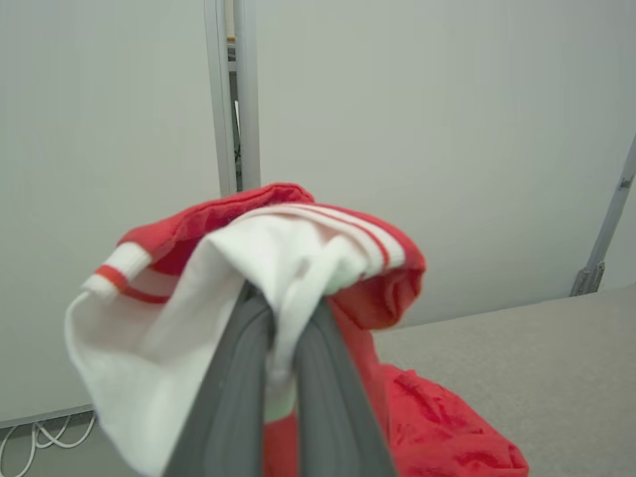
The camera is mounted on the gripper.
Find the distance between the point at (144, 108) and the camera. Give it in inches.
18.9in
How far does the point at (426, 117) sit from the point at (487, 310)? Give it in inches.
25.3in
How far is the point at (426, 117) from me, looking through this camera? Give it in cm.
66.4cm
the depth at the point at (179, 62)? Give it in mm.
475mm
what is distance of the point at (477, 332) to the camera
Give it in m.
0.543m
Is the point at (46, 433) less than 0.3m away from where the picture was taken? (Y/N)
N
